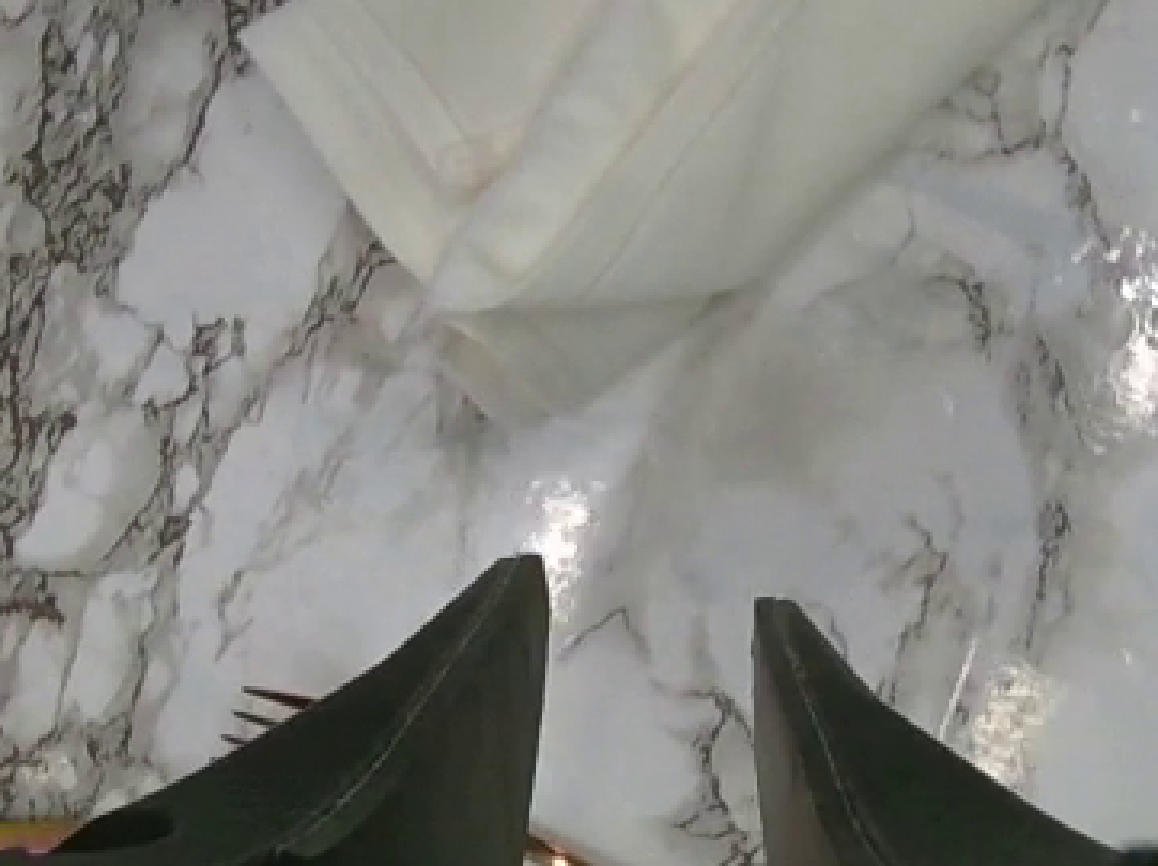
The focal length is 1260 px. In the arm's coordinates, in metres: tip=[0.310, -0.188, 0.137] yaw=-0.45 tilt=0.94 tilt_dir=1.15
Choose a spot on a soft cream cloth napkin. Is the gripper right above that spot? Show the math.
Soft cream cloth napkin: at (607, 52)
Going straight down, the gripper lands at: (679, 596)
Offset right in the image: about -0.011 m
Offset up in the image: about 0.103 m
Image right, in the arm's axes = (cos(yaw), sin(yaw)) = (cos(-0.45), sin(-0.45)) = (0.900, -0.435)
Image up, in the arm's axes = (-sin(yaw), cos(yaw)) = (0.435, 0.900)
Move = offset right * image right + offset up * image up = -0.011 * (0.900, -0.435) + 0.103 * (0.435, 0.900) = (0.035, 0.097) m
Goal = tip + move = (0.310, -0.188) + (0.035, 0.097) = (0.345, -0.091) m
Length of the move = sqrt(0.035^2 + 0.097^2) = 0.103 m
Lined up (within 0.02 m)? 0.103 >= 0.02, so no
